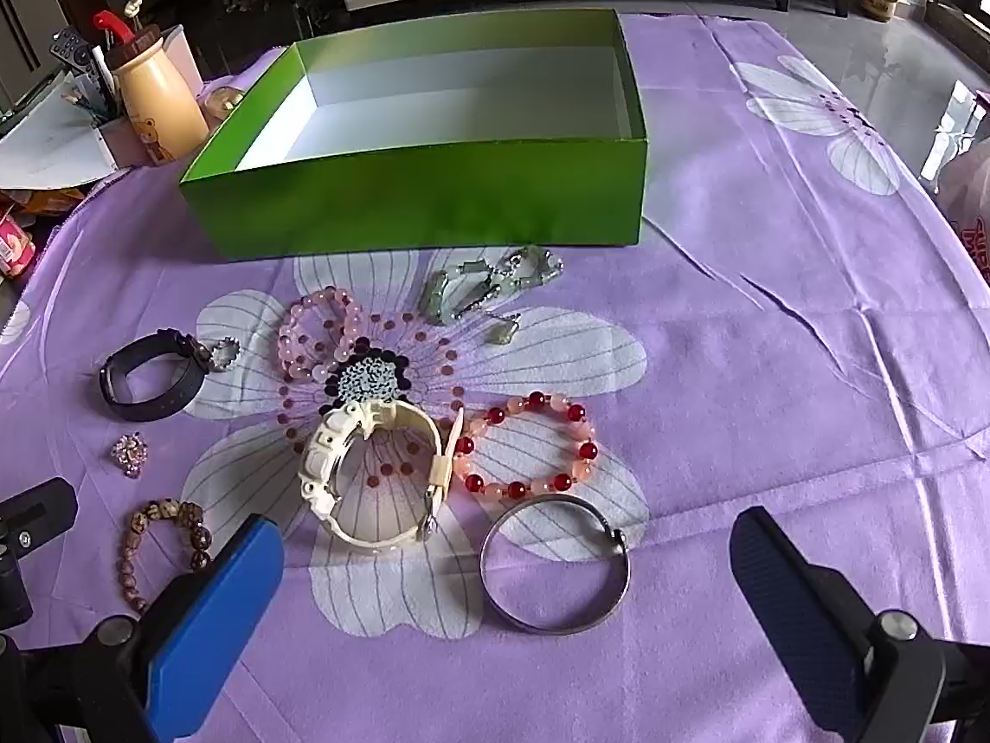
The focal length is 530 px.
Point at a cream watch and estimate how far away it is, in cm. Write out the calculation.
Position in the image: (352, 422)
Edges: (303, 456), (448, 488)
Size in pixels = √((448 - 303)² + (488 - 456)²) = 148 px
Physical size ≈ 6.0 cm
Distance from the camera = focal length × physical size / size in pixels = 530 × 6.0 / 148 = 21.5 cm
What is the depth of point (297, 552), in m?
0.22
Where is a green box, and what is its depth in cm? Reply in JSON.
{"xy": [501, 125], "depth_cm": 38.1}
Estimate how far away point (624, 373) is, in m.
0.26
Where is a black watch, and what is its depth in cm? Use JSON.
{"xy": [203, 356], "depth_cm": 27.6}
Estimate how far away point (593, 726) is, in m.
0.17
